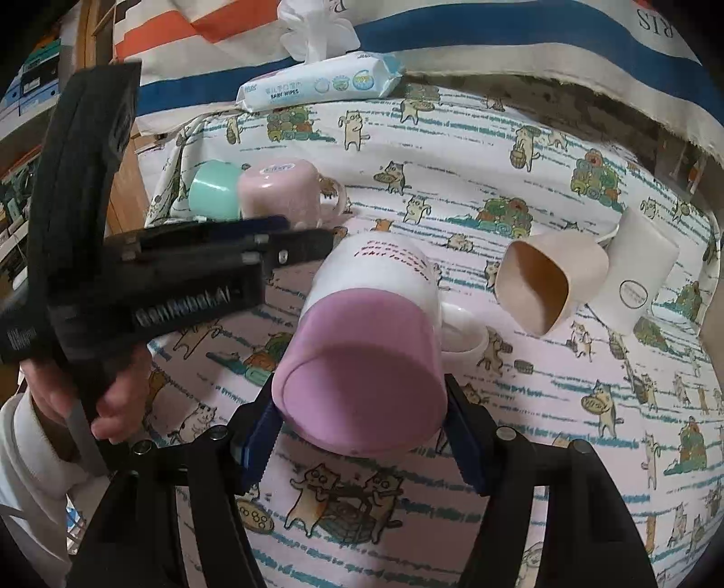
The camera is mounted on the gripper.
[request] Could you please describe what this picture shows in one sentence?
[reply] A hand-held black gripper is positioned around a cup above a cat-patterned cloth, with several other cups and a pack of baby wipes lying nearby.
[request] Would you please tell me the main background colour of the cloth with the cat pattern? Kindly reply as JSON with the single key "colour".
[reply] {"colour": "white"}
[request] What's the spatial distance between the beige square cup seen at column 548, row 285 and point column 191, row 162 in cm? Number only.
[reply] 53.6
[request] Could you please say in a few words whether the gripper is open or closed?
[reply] Open, around a cup
